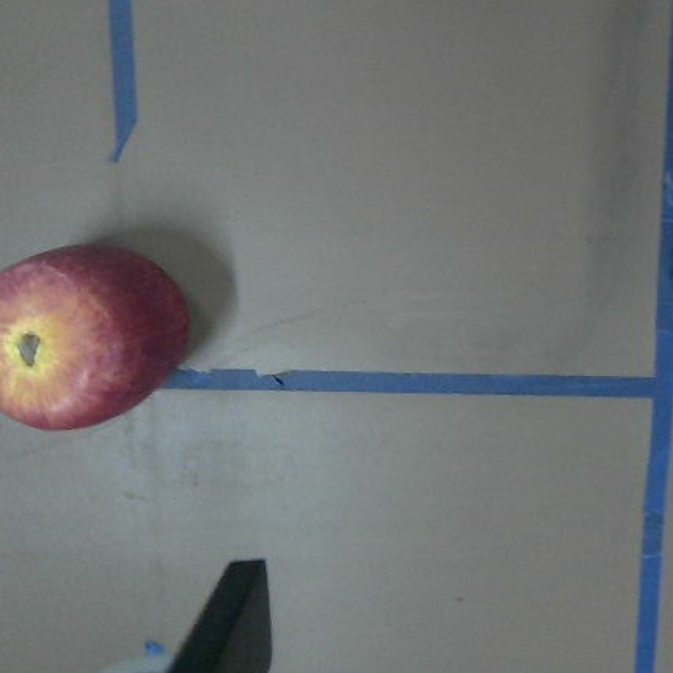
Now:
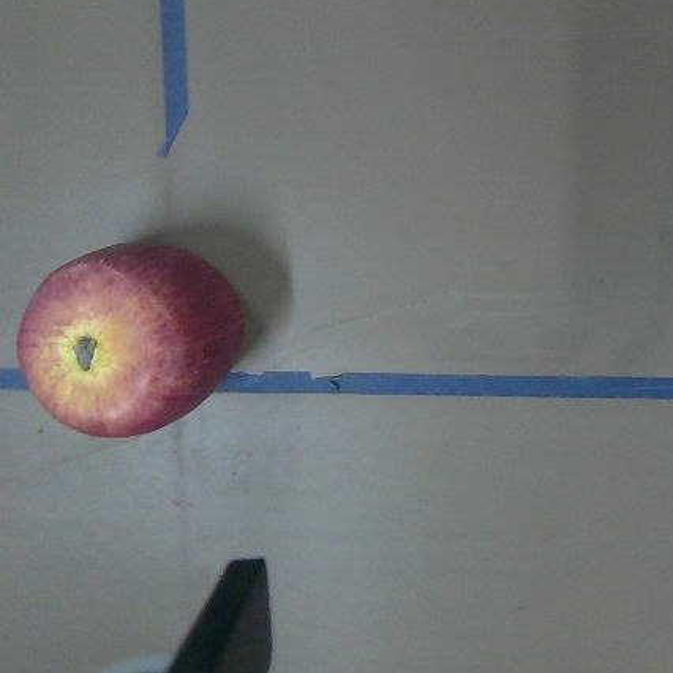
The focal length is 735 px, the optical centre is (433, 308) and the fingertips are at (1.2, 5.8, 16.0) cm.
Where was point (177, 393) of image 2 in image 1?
[115, 388]
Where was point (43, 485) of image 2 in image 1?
[0, 478]
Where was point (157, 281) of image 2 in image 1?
[96, 281]
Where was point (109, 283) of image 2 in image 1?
[50, 283]
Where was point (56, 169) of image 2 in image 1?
[11, 174]
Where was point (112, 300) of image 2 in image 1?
[53, 299]
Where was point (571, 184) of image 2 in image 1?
[501, 190]
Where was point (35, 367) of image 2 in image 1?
out of view
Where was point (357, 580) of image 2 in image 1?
[304, 572]
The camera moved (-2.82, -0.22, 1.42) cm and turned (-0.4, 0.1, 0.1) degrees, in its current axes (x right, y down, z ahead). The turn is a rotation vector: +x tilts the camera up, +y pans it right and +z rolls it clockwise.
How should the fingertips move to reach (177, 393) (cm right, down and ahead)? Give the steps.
Match in image 1: (115, 388)
Lens distortion: small
Corrected for the turn = (115, 388) rotated by (0.4, -0.1, -0.1) degrees = (114, 383)
Disparity in x = 114 - 177 = -63 px
Pixels from centre = 114 - 433 = -319 px
Depth = (focal length * move right - pixels from centre * move ahead) / disparity = (735 * (-2.82) - (-319) * 1.42) / (-63) = (-2072.7 - (-452.98)) / (-63) = -1619.72 / (-63) = 25.7 cm
Right of the camera = (x - centre x) * depth / focal length = (177 - 433) * 25.7 / 735 = -9.0 cm
Down from the camera = (y - centre y) * depth / focal length = (393 - 308) * 25.7 / 735 = 3.0 cm
Offset = (right, down, depth) - fingertips = (-9.0, 3.0, 25.7) - (1.2, 5.8, 16.0) = (-10.2, -2.8, 9.7) cm
Between the fingers? no
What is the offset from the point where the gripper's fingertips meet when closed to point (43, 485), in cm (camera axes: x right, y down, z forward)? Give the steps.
Match in image 1: (0, 478)
Lens distortion: small
Corrected for the turn = (0, 478) rotated by (0.4, -0.1, -0.1) degrees = (-1, 474)
Disparity in x = -1 - 43 = -44 px
Pixels from centre = -1 - 433 = -434 px
Depth = (focal length * move right - pixels from centre * move ahead) / disparity = (735 * (-2.82) - (-434) * 1.42) / (-44) = (-2072.7 - (-616.28)) / (-44) = -1456.42 / (-44) = 33.1 cm
Right of the camera = (x - centre x) * depth / focal length = (43 - 433) * 33.1 / 735 = -17.6 cm
Down from the camera = (y - centre y) * depth / focal length = (485 - 308) * 33.1 / 735 = 8.0 cm
Offset = (right, down, depth) - fingertips = (-17.6, 8.0, 33.1) - (1.2, 5.8, 16.0) = (-18.8, 2.2, 17.1) cm
Between the fingers? no
